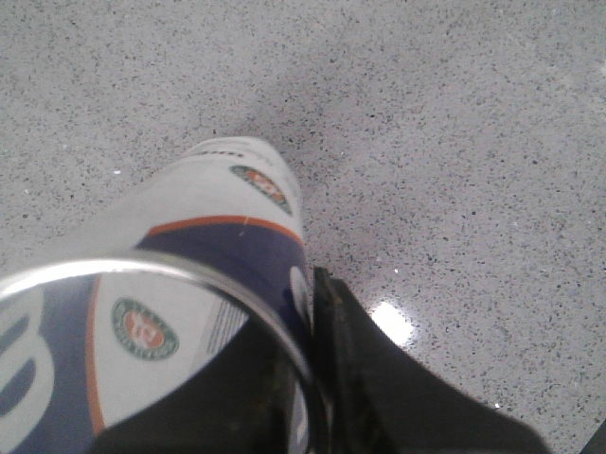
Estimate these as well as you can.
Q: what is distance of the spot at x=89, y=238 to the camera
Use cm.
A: 10.1 centimetres
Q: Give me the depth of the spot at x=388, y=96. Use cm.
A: 33.1 centimetres
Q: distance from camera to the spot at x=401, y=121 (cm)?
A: 32.7 centimetres
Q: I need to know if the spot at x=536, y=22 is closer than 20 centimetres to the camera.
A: nope
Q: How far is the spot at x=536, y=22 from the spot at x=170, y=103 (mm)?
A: 272 millimetres
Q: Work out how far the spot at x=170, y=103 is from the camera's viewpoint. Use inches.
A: 12.8 inches
